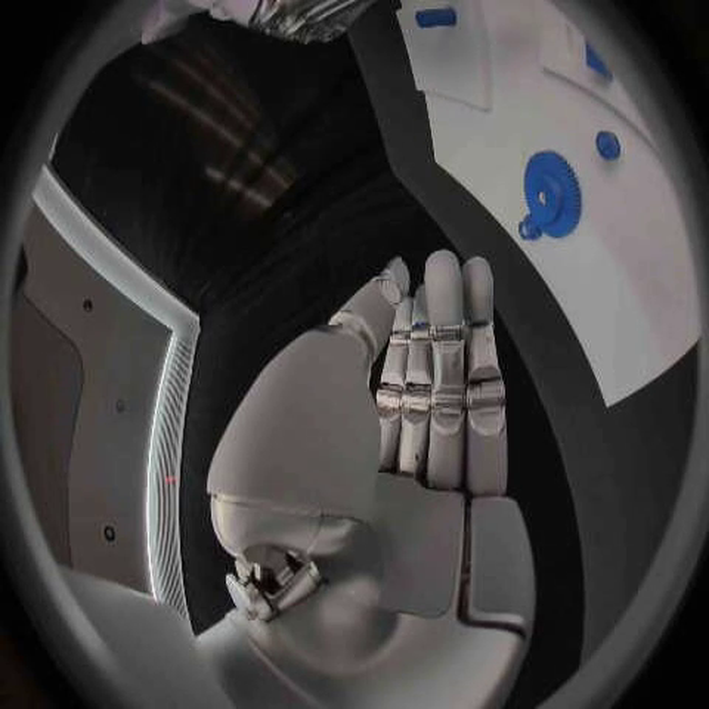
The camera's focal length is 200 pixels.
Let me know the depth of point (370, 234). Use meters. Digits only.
0.884

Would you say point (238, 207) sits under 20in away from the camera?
no

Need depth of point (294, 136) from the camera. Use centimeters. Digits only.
71.0

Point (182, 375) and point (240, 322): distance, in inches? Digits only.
28.1

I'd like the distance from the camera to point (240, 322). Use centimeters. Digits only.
113.0

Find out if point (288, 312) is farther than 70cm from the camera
yes

